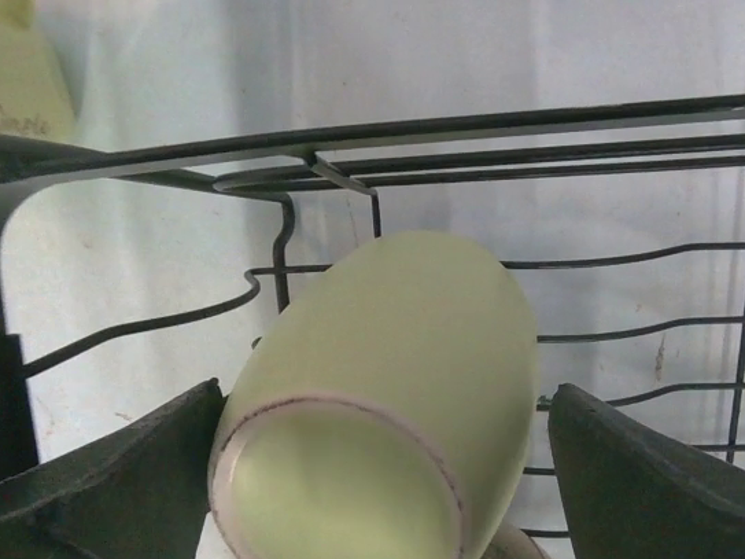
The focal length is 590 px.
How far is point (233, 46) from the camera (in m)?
0.222
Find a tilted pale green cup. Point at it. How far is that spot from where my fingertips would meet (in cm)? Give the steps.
Where the fingertips would meet: at (385, 397), depth ≈ 14.9 cm
Tilted pale green cup: at (382, 427), depth ≈ 11.0 cm
Forward = object depth - fingertip depth = 11.0 - 14.9 = -3.9 cm
Right of the fingertips ≈ 0.0 cm
Down from the fingertips ≈ 0.1 cm
Total distance = sqrt(forward^2 + right^2 + down^2) = sqrt((-3.9)^2 + 0.0^2 + 0.1^2) = 3.9 cm
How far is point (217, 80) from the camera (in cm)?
22.5
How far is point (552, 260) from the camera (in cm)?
23.5
